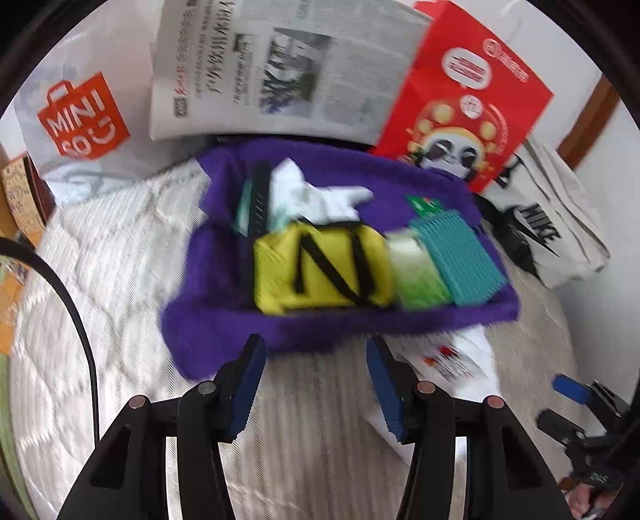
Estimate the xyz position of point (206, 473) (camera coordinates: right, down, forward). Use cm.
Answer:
(-2.7, 4.8, 4.1)

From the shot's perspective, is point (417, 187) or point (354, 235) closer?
point (354, 235)

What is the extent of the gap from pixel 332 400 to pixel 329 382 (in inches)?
0.56

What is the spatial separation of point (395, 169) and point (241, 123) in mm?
198

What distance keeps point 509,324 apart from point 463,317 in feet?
0.453

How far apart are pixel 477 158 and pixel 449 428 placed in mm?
378

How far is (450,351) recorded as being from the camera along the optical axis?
0.627ft

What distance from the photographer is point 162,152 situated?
20.8 centimetres

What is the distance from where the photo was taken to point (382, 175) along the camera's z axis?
28.8 centimetres

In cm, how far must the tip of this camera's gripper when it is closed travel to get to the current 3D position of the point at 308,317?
2.7

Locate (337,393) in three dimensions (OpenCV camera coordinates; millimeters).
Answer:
(16, 87, 171)

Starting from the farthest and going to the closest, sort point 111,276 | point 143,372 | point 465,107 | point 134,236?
point 465,107, point 134,236, point 111,276, point 143,372

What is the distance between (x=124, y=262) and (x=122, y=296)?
0.035 m

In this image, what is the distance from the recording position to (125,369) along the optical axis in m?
0.137

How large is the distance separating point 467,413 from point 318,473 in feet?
0.428

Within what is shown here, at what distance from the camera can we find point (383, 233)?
0.838ft

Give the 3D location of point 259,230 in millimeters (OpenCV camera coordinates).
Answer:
(-46, -39, 193)

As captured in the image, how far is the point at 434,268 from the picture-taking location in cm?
21.6

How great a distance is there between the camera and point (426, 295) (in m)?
0.198

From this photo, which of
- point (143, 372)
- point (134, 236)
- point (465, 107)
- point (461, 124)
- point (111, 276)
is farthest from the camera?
point (461, 124)

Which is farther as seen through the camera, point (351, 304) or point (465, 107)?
point (465, 107)

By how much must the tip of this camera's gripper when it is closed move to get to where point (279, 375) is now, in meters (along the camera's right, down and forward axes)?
(-0.026, 0.036, 0.038)

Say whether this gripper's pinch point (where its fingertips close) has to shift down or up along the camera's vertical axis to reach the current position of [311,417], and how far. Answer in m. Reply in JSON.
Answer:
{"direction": "down", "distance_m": 0.067}

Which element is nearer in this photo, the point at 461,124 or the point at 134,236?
the point at 134,236

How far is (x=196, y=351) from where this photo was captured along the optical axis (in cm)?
14.1

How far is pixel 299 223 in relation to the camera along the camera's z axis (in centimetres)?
18.4

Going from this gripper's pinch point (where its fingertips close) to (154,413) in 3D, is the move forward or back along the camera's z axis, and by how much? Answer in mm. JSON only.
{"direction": "back", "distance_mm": 68}
